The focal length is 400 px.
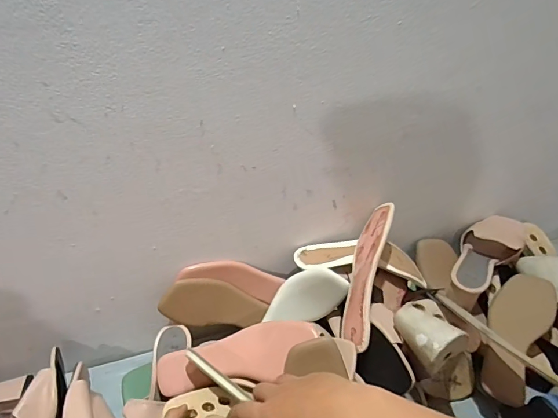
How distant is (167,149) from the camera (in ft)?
1.643

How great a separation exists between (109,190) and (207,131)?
14.7cm

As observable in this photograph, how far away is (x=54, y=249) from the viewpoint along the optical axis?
523 millimetres

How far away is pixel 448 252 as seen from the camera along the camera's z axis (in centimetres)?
77.0

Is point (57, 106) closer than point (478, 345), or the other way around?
point (57, 106)

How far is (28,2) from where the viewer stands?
0.363m

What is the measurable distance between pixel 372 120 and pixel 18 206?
487 millimetres

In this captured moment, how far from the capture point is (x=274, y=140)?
555 millimetres

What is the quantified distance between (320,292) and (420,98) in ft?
1.070

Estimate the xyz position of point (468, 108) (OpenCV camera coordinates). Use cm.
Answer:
(29.7, -15.9, 65.7)

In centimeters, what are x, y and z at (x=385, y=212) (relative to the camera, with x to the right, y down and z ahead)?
(16.6, 0.6, 64.9)

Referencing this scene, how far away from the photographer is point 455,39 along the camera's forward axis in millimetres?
560

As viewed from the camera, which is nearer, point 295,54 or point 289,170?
point 295,54

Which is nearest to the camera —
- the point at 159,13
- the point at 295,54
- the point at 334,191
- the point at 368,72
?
the point at 159,13

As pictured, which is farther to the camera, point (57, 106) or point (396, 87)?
point (396, 87)

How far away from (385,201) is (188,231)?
33.4 cm

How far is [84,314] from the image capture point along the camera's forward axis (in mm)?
601

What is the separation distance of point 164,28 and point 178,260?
0.325 m

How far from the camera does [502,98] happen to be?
2.232 ft

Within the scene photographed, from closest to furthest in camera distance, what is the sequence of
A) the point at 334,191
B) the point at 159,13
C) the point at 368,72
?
the point at 159,13 < the point at 368,72 < the point at 334,191

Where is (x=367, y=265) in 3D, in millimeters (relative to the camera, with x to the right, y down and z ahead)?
(127, 82, 598)

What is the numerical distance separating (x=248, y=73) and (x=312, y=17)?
9.8cm

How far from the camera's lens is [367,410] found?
272 mm
